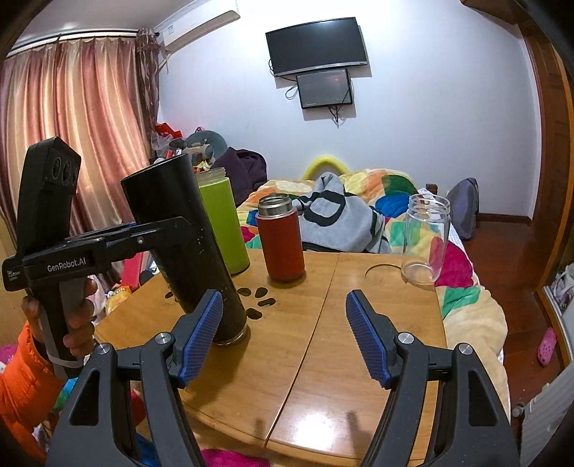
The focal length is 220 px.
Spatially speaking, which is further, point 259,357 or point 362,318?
point 259,357

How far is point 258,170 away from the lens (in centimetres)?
113.0

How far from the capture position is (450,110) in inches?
43.46

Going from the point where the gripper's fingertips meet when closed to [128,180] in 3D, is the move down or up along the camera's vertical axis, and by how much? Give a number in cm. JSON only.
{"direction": "up", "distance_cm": 7.9}

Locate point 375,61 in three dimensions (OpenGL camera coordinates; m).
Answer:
(0.697, 1.311, -1.141)

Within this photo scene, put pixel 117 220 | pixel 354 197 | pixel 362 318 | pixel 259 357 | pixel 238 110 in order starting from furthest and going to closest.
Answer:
pixel 238 110 → pixel 117 220 → pixel 354 197 → pixel 259 357 → pixel 362 318

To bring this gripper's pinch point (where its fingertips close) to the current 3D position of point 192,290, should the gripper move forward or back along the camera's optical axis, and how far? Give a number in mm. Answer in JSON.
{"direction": "forward", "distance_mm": 49}

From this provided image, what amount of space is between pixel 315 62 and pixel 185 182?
5.596ft

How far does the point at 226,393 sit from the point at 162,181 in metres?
0.200

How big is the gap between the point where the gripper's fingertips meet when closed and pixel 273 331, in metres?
0.144

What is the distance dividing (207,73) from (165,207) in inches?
85.25

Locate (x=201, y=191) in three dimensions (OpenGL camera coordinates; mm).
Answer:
(-123, 73, -320)

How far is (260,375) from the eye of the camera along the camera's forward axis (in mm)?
195

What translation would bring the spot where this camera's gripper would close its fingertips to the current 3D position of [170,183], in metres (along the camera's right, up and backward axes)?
(-0.083, 0.077, -0.015)

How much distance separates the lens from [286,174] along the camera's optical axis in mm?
1887

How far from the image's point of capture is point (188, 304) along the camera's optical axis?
7.27 inches

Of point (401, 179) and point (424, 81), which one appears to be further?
point (424, 81)

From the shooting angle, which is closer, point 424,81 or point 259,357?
point 259,357

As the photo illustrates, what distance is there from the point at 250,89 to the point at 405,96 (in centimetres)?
126.1

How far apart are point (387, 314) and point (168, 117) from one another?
2.566m

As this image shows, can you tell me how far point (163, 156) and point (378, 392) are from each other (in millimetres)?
2342

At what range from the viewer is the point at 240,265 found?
38.0 centimetres

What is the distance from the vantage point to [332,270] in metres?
0.349

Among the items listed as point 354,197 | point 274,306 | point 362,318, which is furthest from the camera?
point 354,197

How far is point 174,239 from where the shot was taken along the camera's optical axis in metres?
0.145

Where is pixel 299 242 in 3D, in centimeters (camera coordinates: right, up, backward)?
(2.6, -0.5, -32.4)

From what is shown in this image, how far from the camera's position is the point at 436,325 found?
0.205 metres
